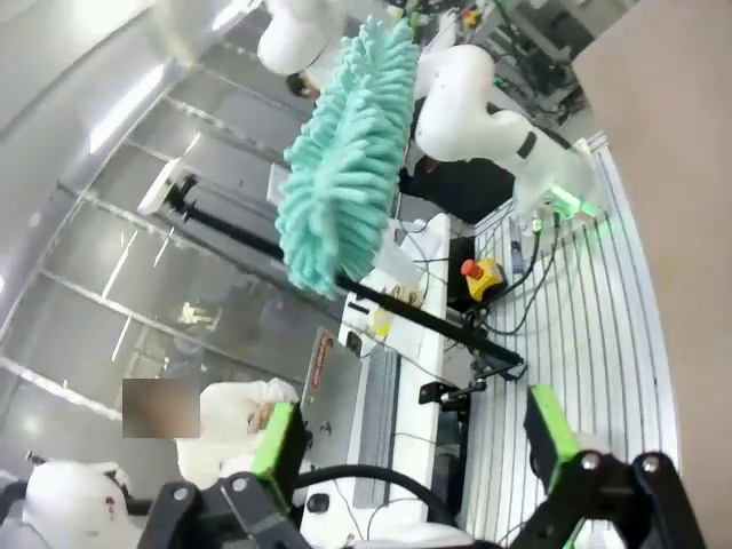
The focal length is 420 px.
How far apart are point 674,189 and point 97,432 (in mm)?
2594

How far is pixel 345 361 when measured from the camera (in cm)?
102.9

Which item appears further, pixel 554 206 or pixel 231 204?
pixel 231 204

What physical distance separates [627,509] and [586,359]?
552mm

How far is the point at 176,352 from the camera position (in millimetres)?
2414

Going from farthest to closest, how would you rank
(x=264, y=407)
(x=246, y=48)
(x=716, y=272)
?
(x=246, y=48) > (x=264, y=407) > (x=716, y=272)

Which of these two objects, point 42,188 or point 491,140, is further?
point 42,188

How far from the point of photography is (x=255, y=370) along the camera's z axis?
105.10 inches

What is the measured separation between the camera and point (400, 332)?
3.184 feet

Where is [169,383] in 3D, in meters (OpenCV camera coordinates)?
(-0.549, 0.280, 1.103)

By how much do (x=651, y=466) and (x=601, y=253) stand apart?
0.622 metres

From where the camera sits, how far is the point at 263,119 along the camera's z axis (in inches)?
137.18

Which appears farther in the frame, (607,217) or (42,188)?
(42,188)

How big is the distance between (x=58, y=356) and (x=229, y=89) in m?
2.681

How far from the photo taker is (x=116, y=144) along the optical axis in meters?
2.622

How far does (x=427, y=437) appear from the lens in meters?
0.741

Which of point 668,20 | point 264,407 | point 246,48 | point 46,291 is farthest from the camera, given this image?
point 246,48

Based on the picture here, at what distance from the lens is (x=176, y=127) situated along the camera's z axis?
9.764ft

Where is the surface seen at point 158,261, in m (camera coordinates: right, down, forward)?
(-1.331, -0.171, 2.546)

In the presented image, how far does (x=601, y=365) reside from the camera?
1.727ft

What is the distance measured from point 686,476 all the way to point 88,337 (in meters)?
2.657

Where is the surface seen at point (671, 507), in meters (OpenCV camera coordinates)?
(0.070, 0.049, 0.064)

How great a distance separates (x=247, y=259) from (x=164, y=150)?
1.107 m
